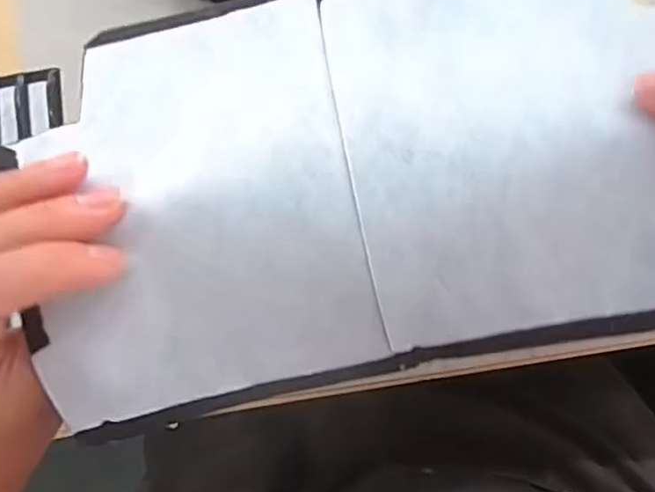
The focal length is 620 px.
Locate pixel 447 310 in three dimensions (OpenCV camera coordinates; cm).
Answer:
(4.4, 2.3, 22.1)

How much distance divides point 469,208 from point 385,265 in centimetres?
3.6

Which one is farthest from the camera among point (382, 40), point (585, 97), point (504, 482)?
point (504, 482)

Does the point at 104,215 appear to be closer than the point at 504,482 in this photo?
Yes

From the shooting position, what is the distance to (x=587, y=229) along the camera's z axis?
0.694ft

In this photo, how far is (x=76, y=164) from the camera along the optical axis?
219 mm

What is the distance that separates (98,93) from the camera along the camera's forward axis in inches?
9.72

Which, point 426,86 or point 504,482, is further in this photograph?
point 504,482

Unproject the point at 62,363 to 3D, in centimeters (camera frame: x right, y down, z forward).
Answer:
(-9.2, 4.1, 22.2)

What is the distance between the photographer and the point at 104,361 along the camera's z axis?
22.5 centimetres

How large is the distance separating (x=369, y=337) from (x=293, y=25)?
12.5cm

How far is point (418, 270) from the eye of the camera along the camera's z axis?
0.715 ft

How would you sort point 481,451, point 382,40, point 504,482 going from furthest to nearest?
point 481,451 > point 504,482 > point 382,40

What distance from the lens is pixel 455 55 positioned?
224 mm

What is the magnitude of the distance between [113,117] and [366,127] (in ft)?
0.326

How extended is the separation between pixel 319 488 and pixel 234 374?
0.237 m

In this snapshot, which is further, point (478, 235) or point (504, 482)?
point (504, 482)

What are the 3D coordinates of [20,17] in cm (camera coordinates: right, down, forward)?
(-19.8, -14.8, 40.6)

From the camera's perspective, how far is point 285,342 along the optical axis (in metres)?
0.229

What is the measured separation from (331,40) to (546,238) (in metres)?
0.109

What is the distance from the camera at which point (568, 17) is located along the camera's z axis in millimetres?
224

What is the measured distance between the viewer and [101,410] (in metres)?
0.226

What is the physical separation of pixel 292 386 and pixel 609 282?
0.122m
